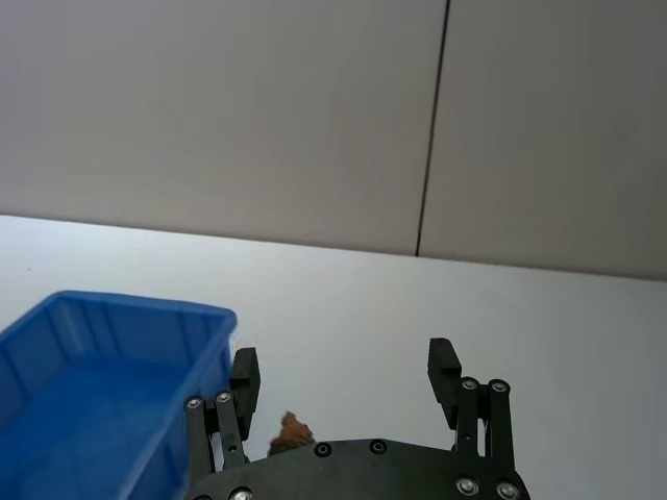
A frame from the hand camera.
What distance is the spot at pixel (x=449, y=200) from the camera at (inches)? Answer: about 20.9 inches
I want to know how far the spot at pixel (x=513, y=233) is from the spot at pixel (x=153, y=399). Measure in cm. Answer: about 45.8 centimetres
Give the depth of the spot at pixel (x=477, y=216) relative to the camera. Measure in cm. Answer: about 53.4 centimetres
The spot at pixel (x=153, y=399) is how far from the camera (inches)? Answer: about 14.0 inches
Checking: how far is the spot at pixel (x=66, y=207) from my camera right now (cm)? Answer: about 64.5 centimetres
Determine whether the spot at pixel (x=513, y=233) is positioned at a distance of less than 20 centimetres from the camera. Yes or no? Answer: no
